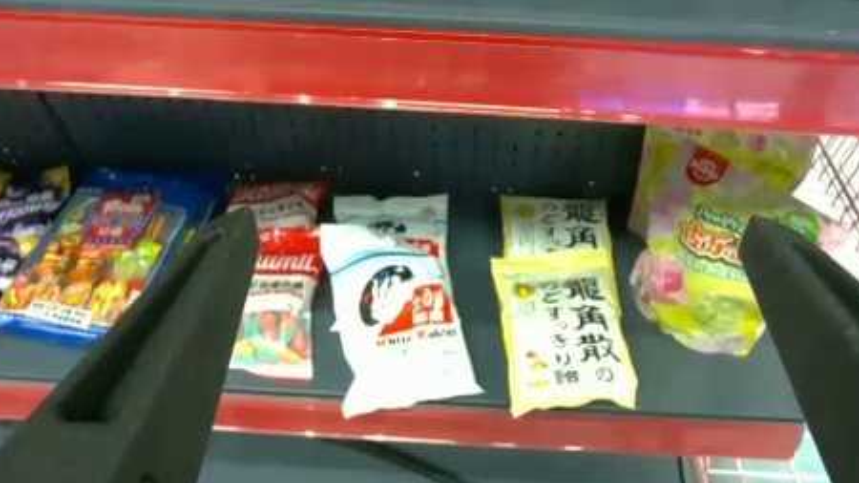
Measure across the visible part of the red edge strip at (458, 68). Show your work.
Actual size: about 3.6 cm
Endpoints: (456, 112), (460, 35)
Size in pixels = sqrt((460 - 456)^2 + (112 - 35)^2) = 77 px
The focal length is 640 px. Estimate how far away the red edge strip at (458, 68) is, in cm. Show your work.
Depth = focal length * actual size / size in pixels = 640 * 3.6 / 77 = 29.9 cm
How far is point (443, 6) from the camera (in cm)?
30.8
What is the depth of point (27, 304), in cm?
63.9
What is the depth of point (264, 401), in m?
0.60
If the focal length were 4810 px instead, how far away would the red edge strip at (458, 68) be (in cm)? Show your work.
Depth = focal length * actual size / size in pixels = 4810 * 3.6 / 77 = 224.9 cm
